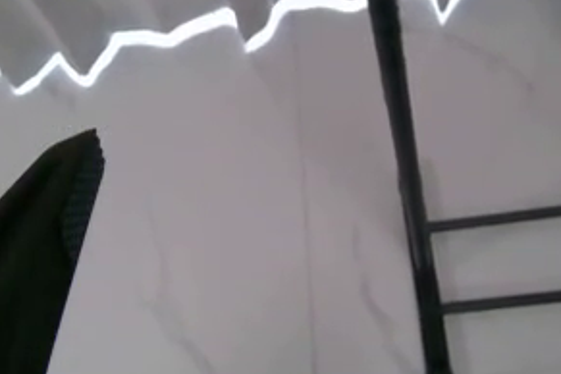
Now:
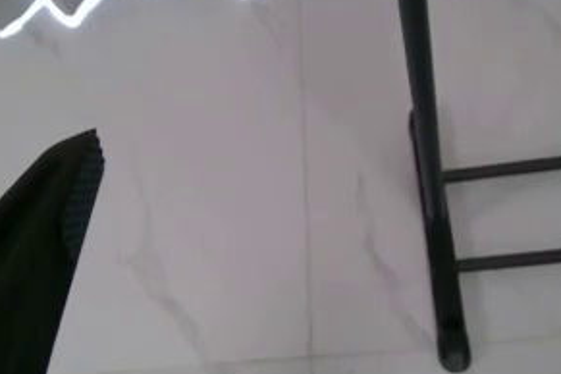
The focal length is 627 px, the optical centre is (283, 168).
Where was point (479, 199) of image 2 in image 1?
[461, 247]
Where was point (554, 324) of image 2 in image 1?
[527, 360]
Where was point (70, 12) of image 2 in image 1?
[83, 71]
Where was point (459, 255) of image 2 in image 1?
[444, 299]
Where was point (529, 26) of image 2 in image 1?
[504, 83]
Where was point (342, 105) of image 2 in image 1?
[337, 158]
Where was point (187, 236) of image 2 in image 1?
[200, 281]
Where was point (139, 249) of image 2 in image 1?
[157, 294]
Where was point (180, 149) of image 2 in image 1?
[190, 200]
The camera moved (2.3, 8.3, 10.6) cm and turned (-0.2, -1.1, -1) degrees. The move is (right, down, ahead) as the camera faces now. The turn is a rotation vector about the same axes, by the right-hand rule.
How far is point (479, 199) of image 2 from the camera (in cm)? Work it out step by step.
Same point in image 1: (461, 247)
Lens distortion: small
Corrected for the turn = (461, 247) rotated by (0.2, 1.1, 1) degrees = (473, 248)
Shift in y = 248 - 199 = 49 px
Pixels from centre = 248 - 168 = 80 px
Depth = (focal length * move down - pixels from centre * move ahead) / shift = (627 * 8.3 - 80 * 10.6) / 49 = (5204.1 - 848) / 49 = 4356.1 / 49 = 88.9 cm
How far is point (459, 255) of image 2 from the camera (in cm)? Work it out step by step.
Same point in image 1: (444, 299)
Lens distortion: small
Corrected for the turn = (444, 299) rotated by (0.2, 1.1, 1) degrees = (454, 300)
Shift in y = 300 - 255 = 45 px
Pixels from centre = 300 - 168 = 132 px
Depth = (focal length * move down - pixels from centre * move ahead) / shift = (627 * 8.3 - 132 * 10.6) / 45 = (5204.1 - 1399.2) / 45 = 3804.9 / 45 = 84.6 cm
